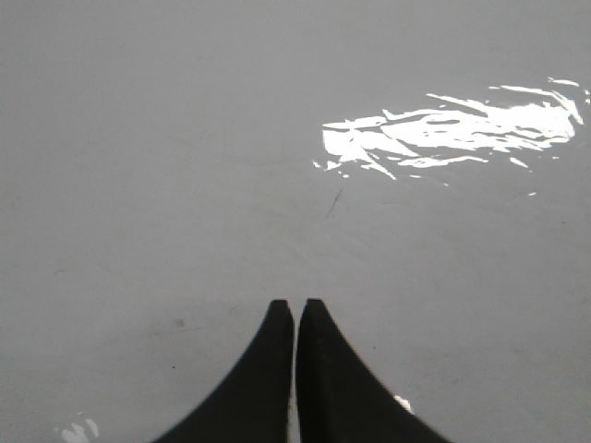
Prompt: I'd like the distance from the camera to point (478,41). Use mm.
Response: Depth: 239 millimetres.

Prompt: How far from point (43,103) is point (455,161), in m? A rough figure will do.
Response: The distance is about 0.21 metres.

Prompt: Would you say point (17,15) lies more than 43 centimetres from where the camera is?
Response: No.

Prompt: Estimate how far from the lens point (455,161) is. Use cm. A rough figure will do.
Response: Its depth is about 22 centimetres.

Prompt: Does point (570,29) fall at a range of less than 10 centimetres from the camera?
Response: No.

